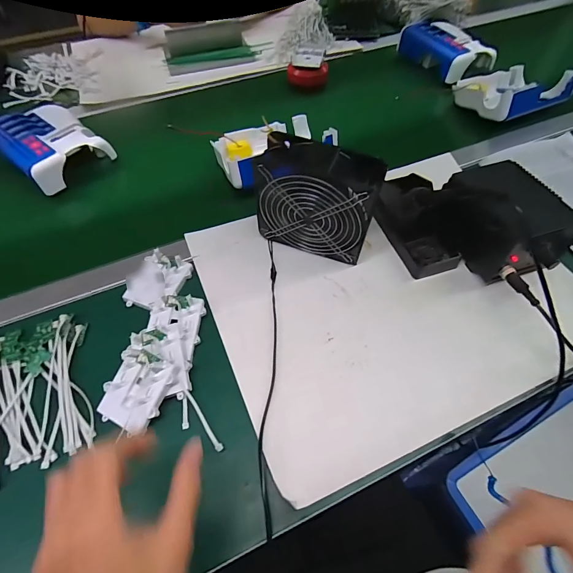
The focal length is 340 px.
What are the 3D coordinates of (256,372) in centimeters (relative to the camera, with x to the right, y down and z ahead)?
(-3.5, 10.1, 40.6)

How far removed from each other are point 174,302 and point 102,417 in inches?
5.83

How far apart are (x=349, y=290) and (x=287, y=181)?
169 millimetres

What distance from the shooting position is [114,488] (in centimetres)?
21.7

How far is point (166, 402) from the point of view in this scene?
0.378 metres

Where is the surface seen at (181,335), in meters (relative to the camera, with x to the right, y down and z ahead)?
(-0.124, 0.058, 0.405)

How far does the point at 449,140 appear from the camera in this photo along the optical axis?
0.729 meters

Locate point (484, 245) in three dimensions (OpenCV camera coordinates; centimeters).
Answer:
(26.7, -5.6, 46.1)

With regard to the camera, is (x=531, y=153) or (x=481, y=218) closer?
(x=481, y=218)

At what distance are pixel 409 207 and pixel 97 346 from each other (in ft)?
1.447

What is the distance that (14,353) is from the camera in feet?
1.349

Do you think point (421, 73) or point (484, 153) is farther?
point (421, 73)

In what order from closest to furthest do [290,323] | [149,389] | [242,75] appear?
[149,389], [290,323], [242,75]

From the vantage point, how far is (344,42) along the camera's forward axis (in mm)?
825

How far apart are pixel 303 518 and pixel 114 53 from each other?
100.5 centimetres

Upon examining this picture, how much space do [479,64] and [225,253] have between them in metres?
0.701

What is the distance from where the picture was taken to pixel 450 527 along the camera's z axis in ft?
1.865

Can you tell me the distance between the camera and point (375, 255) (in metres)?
0.504

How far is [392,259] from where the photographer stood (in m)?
0.499

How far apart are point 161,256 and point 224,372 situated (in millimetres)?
190

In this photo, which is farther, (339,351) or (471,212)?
(471,212)

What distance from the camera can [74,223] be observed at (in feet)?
1.969

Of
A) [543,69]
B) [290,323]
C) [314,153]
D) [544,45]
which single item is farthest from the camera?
[543,69]
